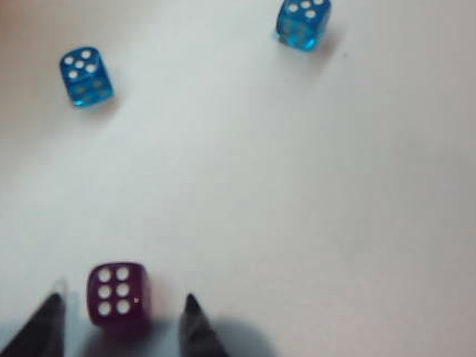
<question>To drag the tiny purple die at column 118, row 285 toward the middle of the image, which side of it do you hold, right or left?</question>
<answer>right</answer>
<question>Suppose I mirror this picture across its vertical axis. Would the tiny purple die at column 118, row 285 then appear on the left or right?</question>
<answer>right</answer>
